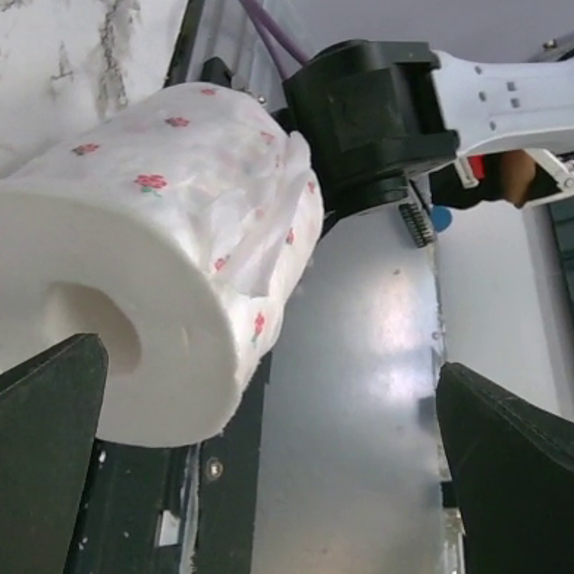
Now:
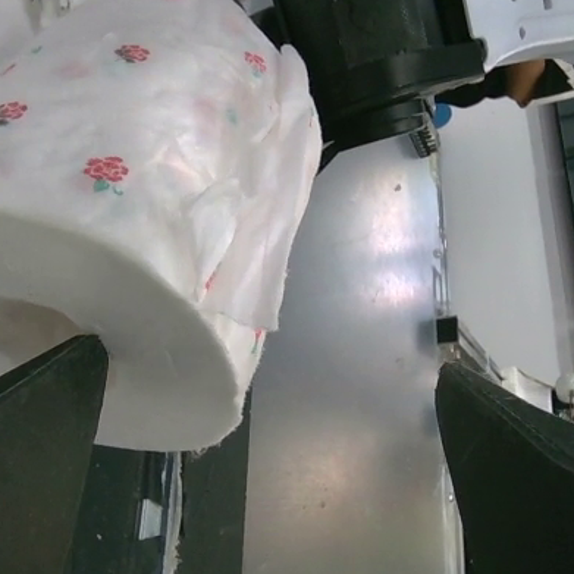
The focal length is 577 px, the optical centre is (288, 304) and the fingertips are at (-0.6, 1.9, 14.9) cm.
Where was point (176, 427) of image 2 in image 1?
[184, 414]
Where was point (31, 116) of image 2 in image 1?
[101, 151]
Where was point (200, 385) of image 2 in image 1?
[207, 361]
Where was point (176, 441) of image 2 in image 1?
[184, 430]
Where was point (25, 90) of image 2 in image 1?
[98, 139]
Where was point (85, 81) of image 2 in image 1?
[142, 134]
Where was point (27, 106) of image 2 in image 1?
[98, 146]
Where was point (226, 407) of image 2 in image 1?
[228, 384]
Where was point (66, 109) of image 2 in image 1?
[127, 148]
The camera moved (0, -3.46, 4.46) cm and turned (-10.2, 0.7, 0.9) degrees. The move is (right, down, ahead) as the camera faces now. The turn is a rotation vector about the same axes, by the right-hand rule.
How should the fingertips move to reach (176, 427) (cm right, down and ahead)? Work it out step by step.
In image 1: (184, 414)
Lens distortion: small
With the camera's turn undone = (184, 414) rotated by (10.2, -0.7, -0.9) degrees = (180, 312)
Shift in y = 312 − 427 = -115 px
Pixels from centre = 312 − 304 = 8 px
Depth = (focal length × move down − pixels from centre × move ahead) ÷ shift = (577 × (-3.46) − 8 × 4.46) ÷ (-115) = (-1996.42 − 35.68) ÷ (-115) = -2032.1 ÷ (-115) = 17.7 cm
Right of the camera = (x − centre x) × depth ÷ focal length = (176 − 288) × 17.7 ÷ 577 = -3.4 cm
Down from the camera = (y − centre y) × depth ÷ focal length = (427 − 304) × 17.7 ÷ 577 = 3.8 cm
From the fingertips = (right, down, depth) − fingertips = (-3.4, 3.8, 17.7) − (-0.6, 1.9, 14.9) = (-2.8, 1.9, 2.8) cm
Would closing now pinch that exact spot? no
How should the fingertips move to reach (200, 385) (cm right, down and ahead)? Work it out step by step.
In image 1: (207, 361)
Lens distortion: small
With the camera's turn undone = (207, 361) rotated by (10.2, -0.7, -0.9) degrees = (200, 259)
Shift in y = 259 − 385 = -126 px
Pixels from centre = 259 − 304 = -45 px
Depth = (focal length × move down − pixels from centre × move ahead) ÷ shift = (577 × (-3.46) − (-45) × 4.46) ÷ (-126) = (-1996.42 − (-200.7)) ÷ (-126) = -1795.72 ÷ (-126) = 14.3 cm
Right of the camera = (x − centre x) × depth ÷ focal length = (200 − 288) × 14.3 ÷ 577 = -2.2 cm
Down from the camera = (y − centre y) × depth ÷ focal length = (385 − 304) × 14.3 ÷ 577 = 2.0 cm
From the fingertips = (right, down, depth) − fingertips = (-2.2, 2.0, 14.3) − (-0.6, 1.9, 14.9) = (-1.6, 0.1, -0.6) cm
Would closing now pinch that exact spot? yes
